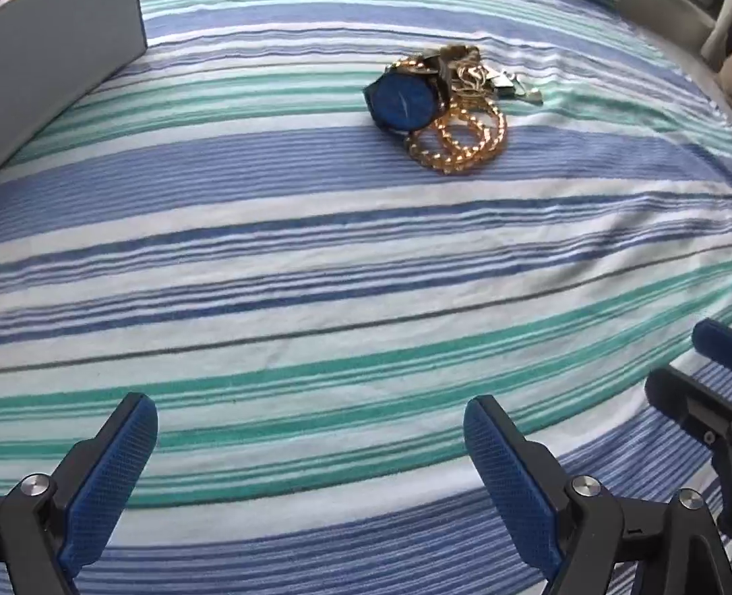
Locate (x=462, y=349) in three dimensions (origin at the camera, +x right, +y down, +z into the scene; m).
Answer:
(0.041, 0.022, 0.173)

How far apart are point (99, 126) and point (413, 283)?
0.210 m

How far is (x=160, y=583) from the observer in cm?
10.8

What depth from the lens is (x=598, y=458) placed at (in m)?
0.158

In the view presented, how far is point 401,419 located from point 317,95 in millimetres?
200

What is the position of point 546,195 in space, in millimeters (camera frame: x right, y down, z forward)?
(111, -60, 231)

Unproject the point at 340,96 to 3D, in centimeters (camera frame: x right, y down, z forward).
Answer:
(-1.3, -12.8, 24.4)

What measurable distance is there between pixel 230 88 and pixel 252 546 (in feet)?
0.831

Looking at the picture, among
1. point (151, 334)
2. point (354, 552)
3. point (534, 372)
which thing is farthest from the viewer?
point (534, 372)

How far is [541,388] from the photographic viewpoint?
17.1 centimetres

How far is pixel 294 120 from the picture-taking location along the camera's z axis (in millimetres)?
226

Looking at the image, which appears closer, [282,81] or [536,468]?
[536,468]

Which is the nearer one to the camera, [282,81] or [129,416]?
[129,416]

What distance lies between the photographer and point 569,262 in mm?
207

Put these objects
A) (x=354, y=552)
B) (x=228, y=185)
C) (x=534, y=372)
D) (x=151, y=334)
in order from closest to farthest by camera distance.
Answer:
1. (x=354, y=552)
2. (x=151, y=334)
3. (x=534, y=372)
4. (x=228, y=185)

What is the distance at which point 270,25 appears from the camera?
11.19 inches

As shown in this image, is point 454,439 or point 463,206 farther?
point 463,206

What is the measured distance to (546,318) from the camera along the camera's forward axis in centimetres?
18.8

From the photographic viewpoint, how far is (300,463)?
140 millimetres

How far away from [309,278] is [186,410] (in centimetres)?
7.5

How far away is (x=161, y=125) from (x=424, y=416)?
212mm

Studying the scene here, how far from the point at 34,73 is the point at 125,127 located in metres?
0.077

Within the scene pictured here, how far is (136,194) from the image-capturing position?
18.3 cm
